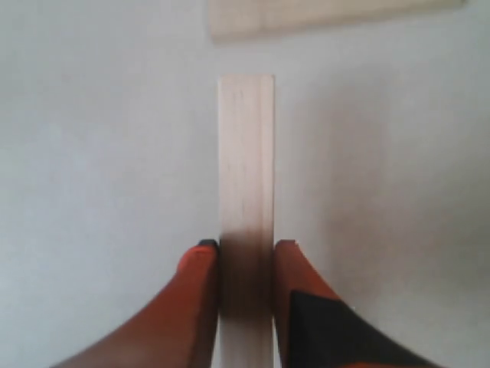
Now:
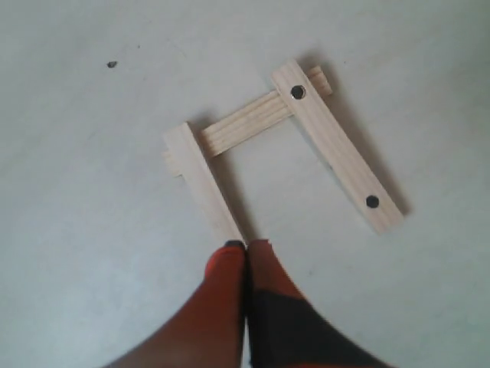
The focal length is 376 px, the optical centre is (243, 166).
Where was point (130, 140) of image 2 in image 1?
out of view
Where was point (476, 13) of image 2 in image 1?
out of view
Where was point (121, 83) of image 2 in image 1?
out of view
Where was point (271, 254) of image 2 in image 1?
on the gripper
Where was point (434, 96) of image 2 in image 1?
out of view
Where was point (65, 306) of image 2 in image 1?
out of view
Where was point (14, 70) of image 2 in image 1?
out of view
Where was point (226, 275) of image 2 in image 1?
on the gripper
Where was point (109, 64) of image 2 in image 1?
out of view
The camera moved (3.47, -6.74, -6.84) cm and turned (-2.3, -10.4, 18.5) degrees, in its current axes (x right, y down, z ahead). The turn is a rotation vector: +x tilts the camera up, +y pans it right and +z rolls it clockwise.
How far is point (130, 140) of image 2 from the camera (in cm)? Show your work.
Match in image 1: out of view, so can't triangulate
Depth by eye: about 24.4 cm
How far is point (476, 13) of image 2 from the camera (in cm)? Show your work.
Match in image 1: out of view, so can't triangulate
Depth by eye: about 20.2 cm
